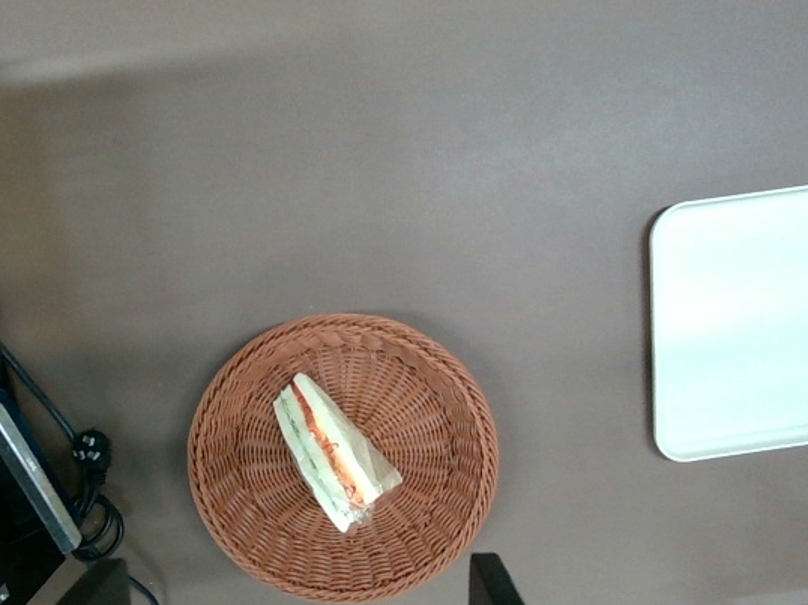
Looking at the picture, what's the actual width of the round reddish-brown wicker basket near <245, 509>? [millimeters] Something like 291 mm.
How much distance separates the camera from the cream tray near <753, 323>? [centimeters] I'd say 58.2 cm.
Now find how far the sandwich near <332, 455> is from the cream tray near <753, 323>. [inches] Approximately 17.4 in.
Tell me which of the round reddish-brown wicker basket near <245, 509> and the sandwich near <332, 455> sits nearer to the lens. Looks like the sandwich.
